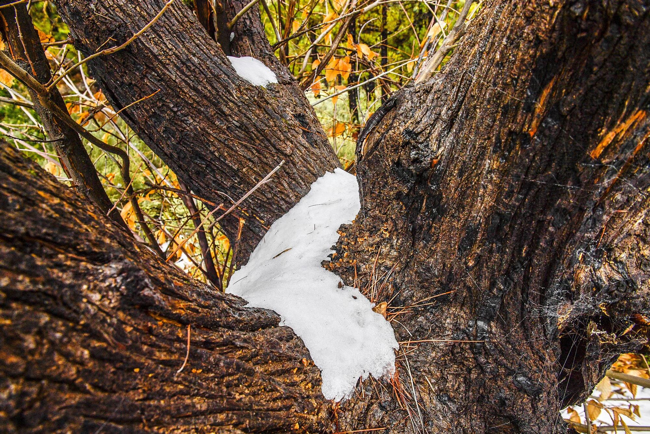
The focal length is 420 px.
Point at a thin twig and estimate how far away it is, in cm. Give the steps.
Pixel: (228, 209)
Opposite edges: (165, 260), (283, 162)
Size in the image = sqrt((283 - 165)^2 + (260 - 162)^2) = 153 px
Real size: about 18.7 cm
Depth = focal length * real size / size in the image = 420 * 18.7 / 153 = 51.3 cm
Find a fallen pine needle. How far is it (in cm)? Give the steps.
Pixel: (437, 341)
Opposite edges: (397, 342), (484, 341)
Size in the image = sqrt((484 - 397)^2 + (342 - 341)^2) = 87 px
Real size: about 9.6 cm
Depth = focal length * real size / size in the image = 420 * 9.6 / 87 = 46.3 cm
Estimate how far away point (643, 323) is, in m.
0.463
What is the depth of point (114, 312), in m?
0.313
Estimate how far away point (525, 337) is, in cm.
43.8
